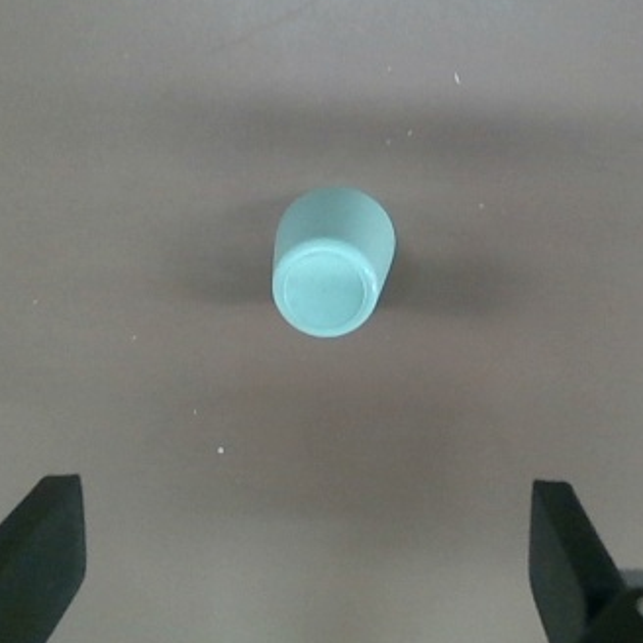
Query: Is the cup at (332, 263) less than 0.53 meters away from the gripper tips or not? Answer yes or no.
Result: Yes
